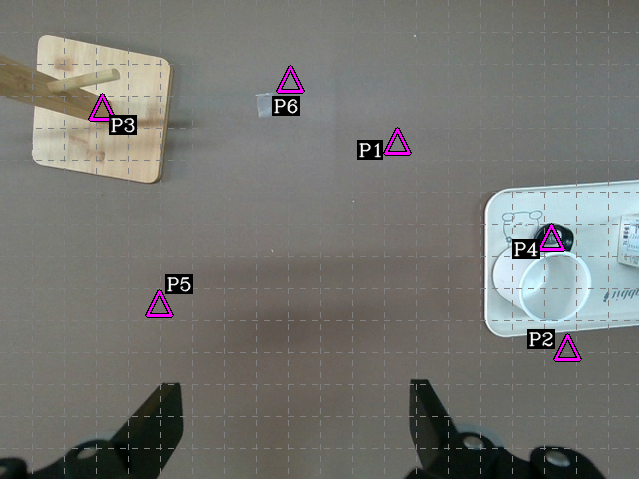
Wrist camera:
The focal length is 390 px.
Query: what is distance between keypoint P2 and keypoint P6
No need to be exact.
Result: That's roughly 57 cm.
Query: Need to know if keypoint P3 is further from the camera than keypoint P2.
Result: No.
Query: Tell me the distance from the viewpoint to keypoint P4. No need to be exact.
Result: Roughly 55 cm.
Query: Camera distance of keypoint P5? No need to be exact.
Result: It's about 54 cm away.
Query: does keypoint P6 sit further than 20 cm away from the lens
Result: Yes.
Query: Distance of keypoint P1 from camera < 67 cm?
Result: Yes.
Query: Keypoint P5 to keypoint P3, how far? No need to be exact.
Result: I'd say 26 cm.
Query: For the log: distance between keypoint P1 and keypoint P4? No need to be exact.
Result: It comes to 26 cm.
